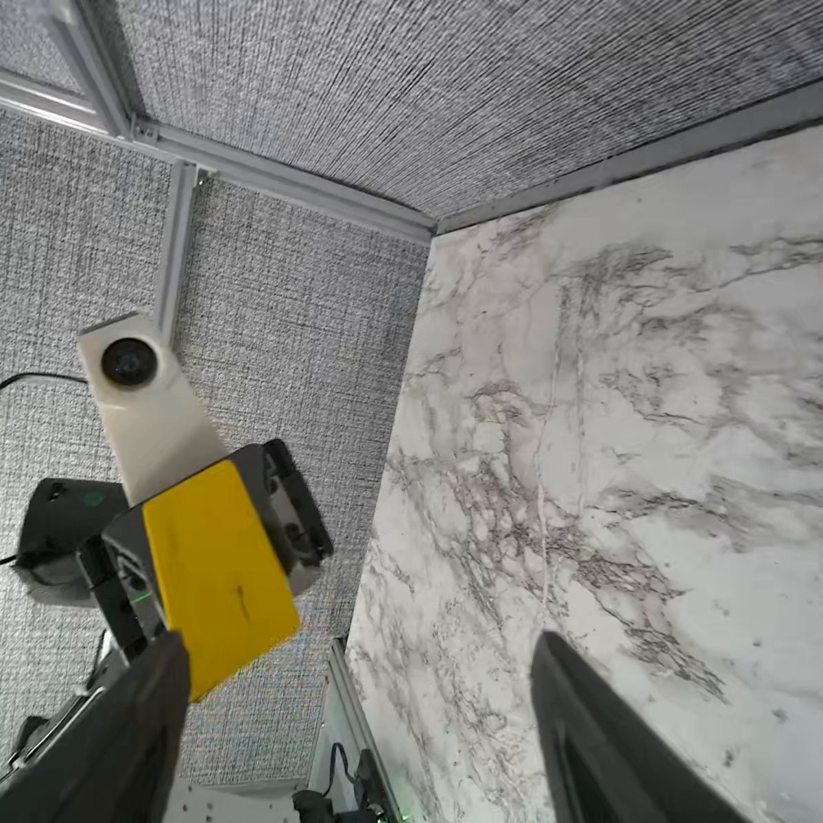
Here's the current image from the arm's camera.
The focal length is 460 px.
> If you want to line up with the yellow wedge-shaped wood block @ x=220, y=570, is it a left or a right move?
left
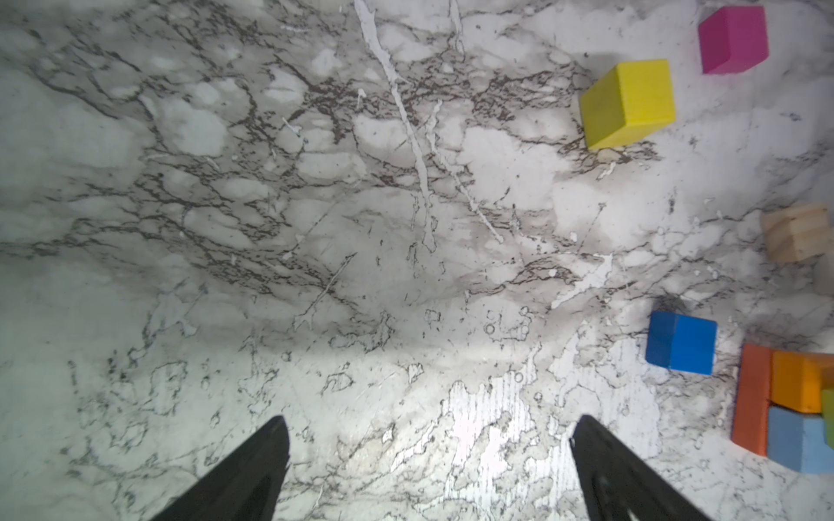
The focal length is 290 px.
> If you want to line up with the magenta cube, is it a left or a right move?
right
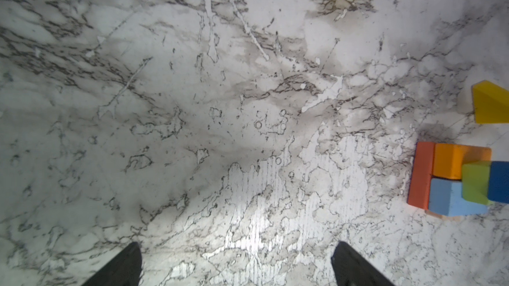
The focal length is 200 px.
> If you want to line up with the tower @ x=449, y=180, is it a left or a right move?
right
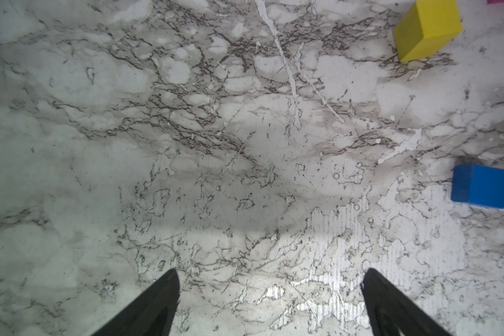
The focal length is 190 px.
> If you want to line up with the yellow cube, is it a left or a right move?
right
